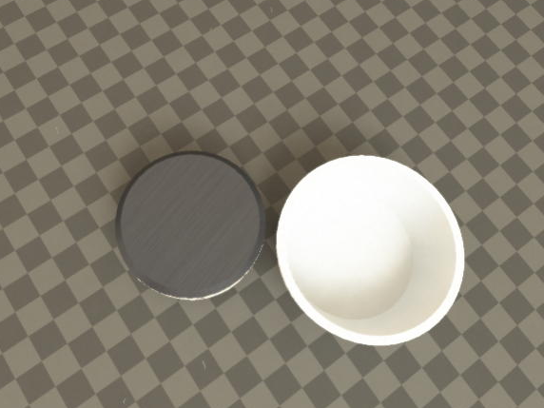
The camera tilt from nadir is 15°.
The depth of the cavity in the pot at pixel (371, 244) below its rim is 3.8cm.
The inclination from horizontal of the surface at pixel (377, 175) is 80°.
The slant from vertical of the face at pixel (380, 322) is 14°.
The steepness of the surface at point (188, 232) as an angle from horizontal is 0°.
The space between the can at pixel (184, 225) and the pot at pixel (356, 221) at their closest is 0.7cm.
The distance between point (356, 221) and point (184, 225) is 11.2cm.
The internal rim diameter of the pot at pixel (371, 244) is 9.5cm.
